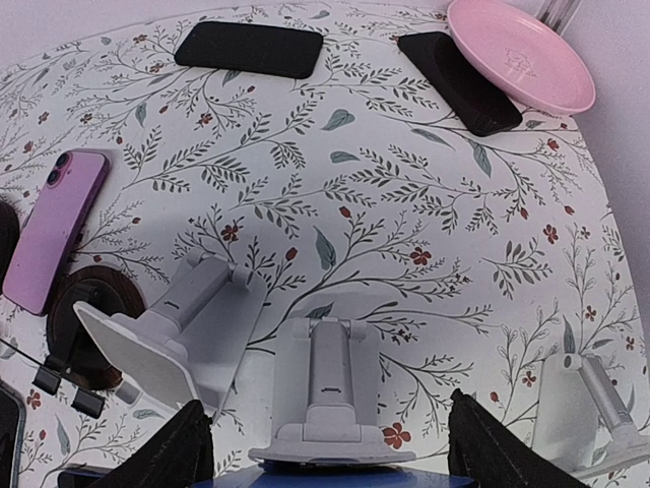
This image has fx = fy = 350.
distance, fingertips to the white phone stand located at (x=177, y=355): 7 cm
